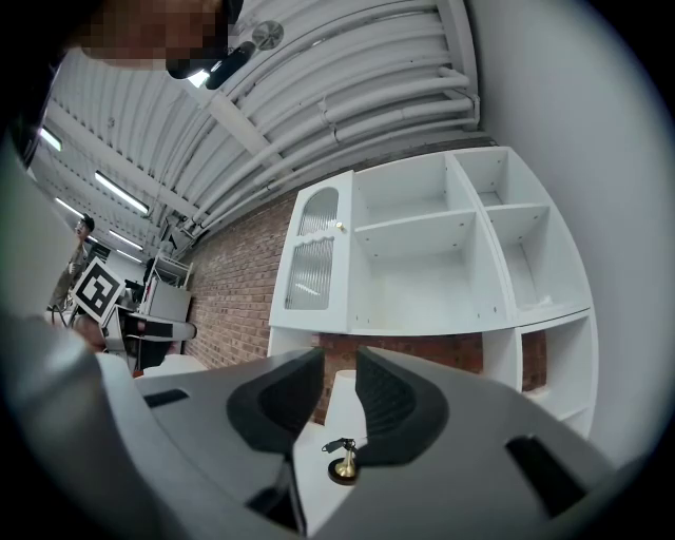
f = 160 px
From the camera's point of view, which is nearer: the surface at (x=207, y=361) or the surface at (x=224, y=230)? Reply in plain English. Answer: The surface at (x=207, y=361) is nearer.
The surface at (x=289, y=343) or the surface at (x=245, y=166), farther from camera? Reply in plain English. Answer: The surface at (x=245, y=166) is farther.
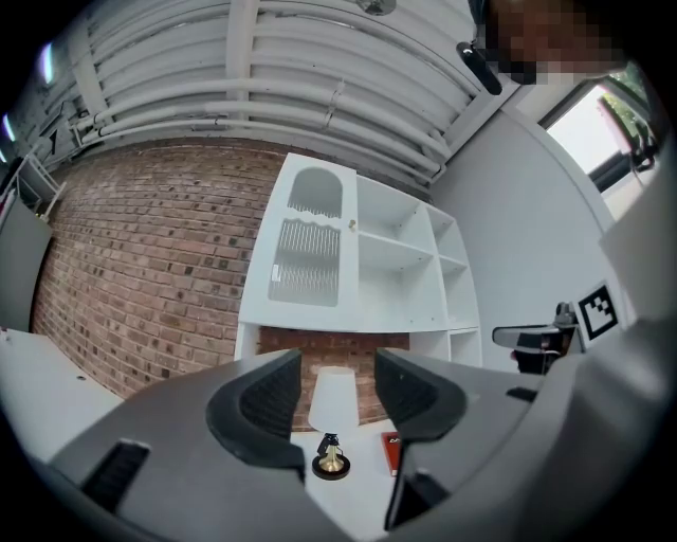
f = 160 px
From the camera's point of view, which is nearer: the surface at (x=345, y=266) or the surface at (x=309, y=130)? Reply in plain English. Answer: The surface at (x=345, y=266) is nearer.
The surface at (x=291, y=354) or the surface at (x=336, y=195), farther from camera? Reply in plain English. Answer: The surface at (x=336, y=195) is farther.
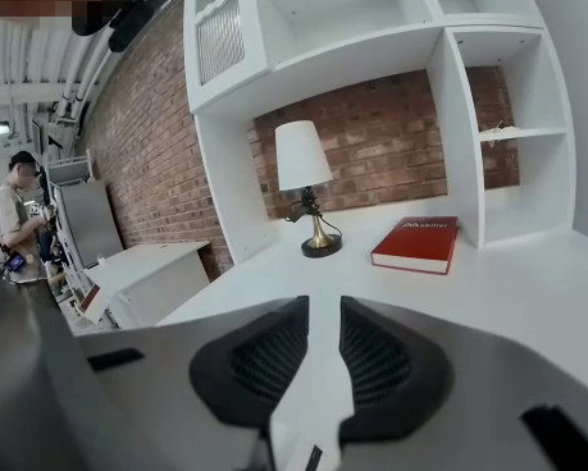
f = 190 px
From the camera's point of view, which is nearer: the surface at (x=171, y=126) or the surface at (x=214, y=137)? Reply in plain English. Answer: The surface at (x=214, y=137) is nearer.
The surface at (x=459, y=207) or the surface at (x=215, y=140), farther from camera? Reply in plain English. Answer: The surface at (x=215, y=140) is farther.
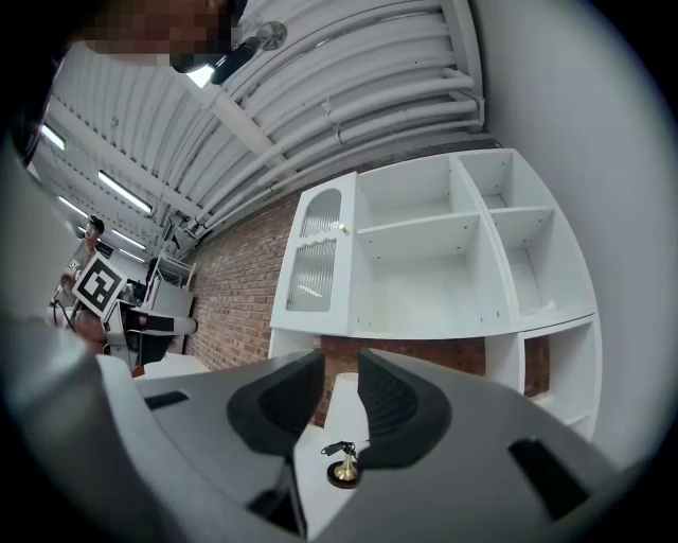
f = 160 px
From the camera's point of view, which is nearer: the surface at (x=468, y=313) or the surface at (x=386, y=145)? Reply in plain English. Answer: The surface at (x=468, y=313) is nearer.
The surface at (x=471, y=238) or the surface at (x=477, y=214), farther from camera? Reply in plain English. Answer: The surface at (x=471, y=238) is farther.
